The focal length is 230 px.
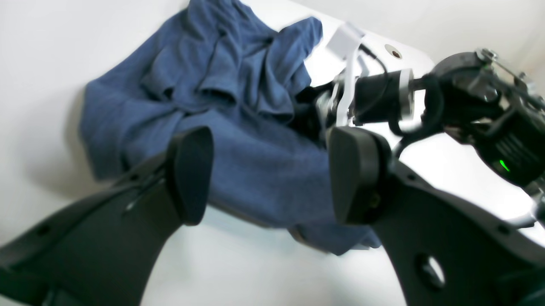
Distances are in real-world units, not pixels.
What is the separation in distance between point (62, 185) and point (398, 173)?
0.253 metres

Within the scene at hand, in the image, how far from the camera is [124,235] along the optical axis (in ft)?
0.214

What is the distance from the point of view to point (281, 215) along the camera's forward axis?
21.9 cm

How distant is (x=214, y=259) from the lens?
0.209m

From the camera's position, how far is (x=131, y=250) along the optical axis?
68 mm

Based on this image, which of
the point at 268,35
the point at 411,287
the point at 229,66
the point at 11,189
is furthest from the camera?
the point at 268,35

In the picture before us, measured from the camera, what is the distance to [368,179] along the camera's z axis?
7.8cm

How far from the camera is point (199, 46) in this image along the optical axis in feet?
1.039

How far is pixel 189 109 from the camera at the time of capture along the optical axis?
0.242 m

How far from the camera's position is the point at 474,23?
63.5cm

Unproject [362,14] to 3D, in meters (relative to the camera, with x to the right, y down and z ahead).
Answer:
(0.232, -0.382, 0.623)

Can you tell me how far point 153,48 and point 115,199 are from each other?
30.3 cm

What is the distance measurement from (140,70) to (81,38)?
0.085 metres

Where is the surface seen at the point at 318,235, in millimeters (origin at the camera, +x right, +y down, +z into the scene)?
(41, 81, 233)

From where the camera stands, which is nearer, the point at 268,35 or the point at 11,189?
the point at 11,189

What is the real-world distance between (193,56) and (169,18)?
96mm

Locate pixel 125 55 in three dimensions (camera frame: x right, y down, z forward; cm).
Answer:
(-19.0, -12.6, 28.7)

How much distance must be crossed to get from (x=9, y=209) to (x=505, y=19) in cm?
102.4

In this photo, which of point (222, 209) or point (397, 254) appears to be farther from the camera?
point (222, 209)

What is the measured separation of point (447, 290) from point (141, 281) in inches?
3.47

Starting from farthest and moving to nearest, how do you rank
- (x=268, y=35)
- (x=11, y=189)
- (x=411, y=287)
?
(x=268, y=35) → (x=11, y=189) → (x=411, y=287)

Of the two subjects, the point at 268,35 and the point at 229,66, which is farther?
the point at 268,35

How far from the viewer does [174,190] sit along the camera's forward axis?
0.083 meters
